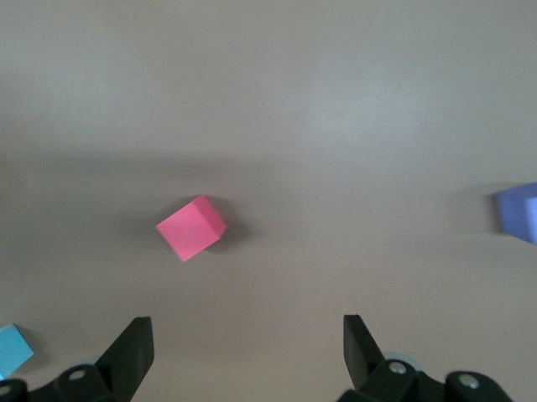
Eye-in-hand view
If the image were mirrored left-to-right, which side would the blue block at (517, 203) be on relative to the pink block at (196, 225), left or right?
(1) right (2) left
2
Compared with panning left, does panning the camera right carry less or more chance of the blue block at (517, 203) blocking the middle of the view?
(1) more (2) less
1
